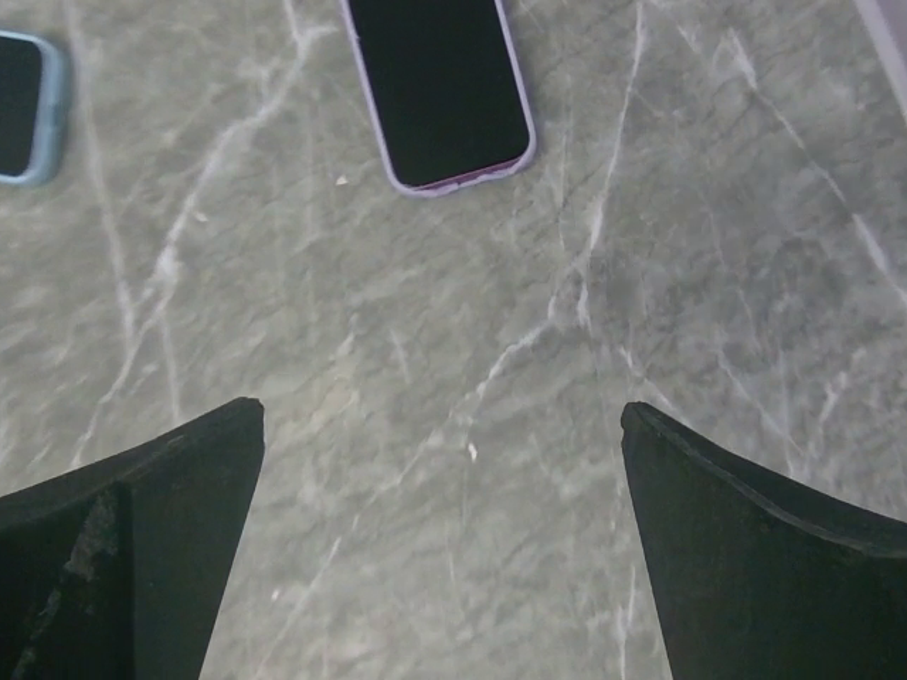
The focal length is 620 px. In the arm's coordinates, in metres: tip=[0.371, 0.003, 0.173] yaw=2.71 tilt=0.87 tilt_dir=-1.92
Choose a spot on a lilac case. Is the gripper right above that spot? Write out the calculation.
Lilac case: at (499, 170)
Spot straight below the gripper: (482, 373)
Gap right in the image ~ 0.008 m
Gap up in the image ~ 0.102 m
Image right, in the arm's axes = (cos(yaw), sin(yaw)) = (cos(2.71), sin(2.71)) = (-0.908, 0.418)
Image up, in the arm's axes = (-sin(yaw), cos(yaw)) = (-0.418, -0.908)
Move = gap right * image right + gap up * image up = 0.008 * (-0.908, 0.418) + 0.102 * (-0.418, -0.908) = (-0.050, -0.089) m
Goal = tip + move = (0.371, 0.003) + (-0.050, -0.089) = (0.321, -0.086) m
Distance to move = sqrt((-0.050)**2 + (-0.089)**2) = 0.102 m
Lined up (within 0.02 m)? 0.102 >= 0.02, so no
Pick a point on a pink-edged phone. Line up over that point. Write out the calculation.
Pink-edged phone: at (432, 48)
Spot straight below the gripper: (482, 373)
Gap right in the image ~ -0.024 m
Gap up in the image ~ 0.160 m
Image right, in the arm's axes = (cos(yaw), sin(yaw)) = (cos(2.71), sin(2.71)) = (-0.908, 0.418)
Image up, in the arm's axes = (-sin(yaw), cos(yaw)) = (-0.418, -0.908)
Move = gap right * image right + gap up * image up = -0.024 * (-0.908, 0.418) + 0.160 * (-0.418, -0.908) = (-0.045, -0.155) m
Goal = tip + move = (0.371, 0.003) + (-0.045, -0.155) = (0.326, -0.152) m
Distance to move = sqrt((-0.045)**2 + (-0.155)**2) = 0.161 m
Lined up already (within 0.02 m)? 0.161 >= 0.02, so no
